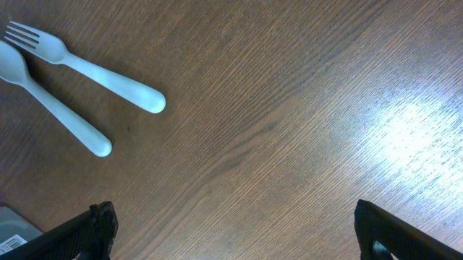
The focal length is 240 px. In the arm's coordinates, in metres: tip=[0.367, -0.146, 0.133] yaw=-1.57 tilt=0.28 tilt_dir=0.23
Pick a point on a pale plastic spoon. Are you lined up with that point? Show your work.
Pale plastic spoon: at (15, 75)
Where the gripper would land: (239, 142)
Gap right in the picture ≈ -0.221 m
Gap up in the picture ≈ 0.065 m
Picture right, in the arm's axes = (cos(yaw), sin(yaw)) = (cos(-1.57), sin(-1.57)) = (0.001, -1.000)
Picture up, in the arm's axes = (-sin(yaw), cos(yaw)) = (1.000, 0.001)
Move = gap right × picture right + gap up × picture up = -0.221 × (0.001, -1.000) + 0.065 × (1.000, 0.001) = (0.065, 0.221) m
Target = tip + move = (0.367, -0.146) + (0.065, 0.221) = (0.432, 0.075) m
Distance to move = √(0.065² + 0.221²) = 0.230 m
Lined up (within 0.02 m)? 0.230 ≥ 0.02, so no
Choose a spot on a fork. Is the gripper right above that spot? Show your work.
Fork: at (47, 47)
Where the gripper would land: (239, 142)
Gap right in the picture ≈ -0.185 m
Gap up in the picture ≈ 0.092 m
Picture right, in the arm's axes = (cos(yaw), sin(yaw)) = (cos(-1.57), sin(-1.57)) = (0.001, -1.000)
Picture up, in the arm's axes = (-sin(yaw), cos(yaw)) = (1.000, 0.001)
Move = gap right × picture right + gap up × picture up = -0.185 × (0.001, -1.000) + 0.092 × (1.000, 0.001) = (0.092, 0.185) m
Target = tip + move = (0.367, -0.146) + (0.092, 0.185) = (0.459, 0.039) m
Distance to move = √(0.092² + 0.185²) = 0.207 m
Lined up (within 0.02 m)? 0.207 ≥ 0.02, so no
